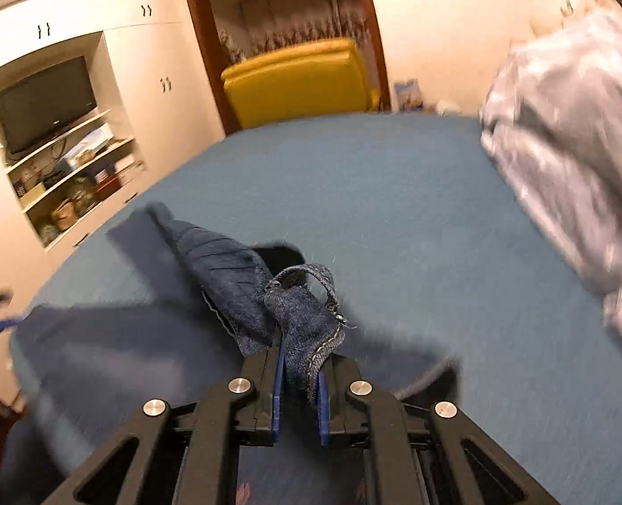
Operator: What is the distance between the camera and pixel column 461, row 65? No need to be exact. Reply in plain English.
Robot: Pixel column 461, row 65 sits 1.6 m from the camera.
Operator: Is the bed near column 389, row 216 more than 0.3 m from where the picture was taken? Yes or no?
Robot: Yes.
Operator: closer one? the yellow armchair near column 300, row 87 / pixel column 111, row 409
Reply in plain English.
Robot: Of pixel column 111, row 409 and the yellow armchair near column 300, row 87, the one nearer the lens is pixel column 111, row 409.
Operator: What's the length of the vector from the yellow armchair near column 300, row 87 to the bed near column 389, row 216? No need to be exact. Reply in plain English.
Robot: Measured point to point, the yellow armchair near column 300, row 87 and the bed near column 389, row 216 are 1.4 m apart.
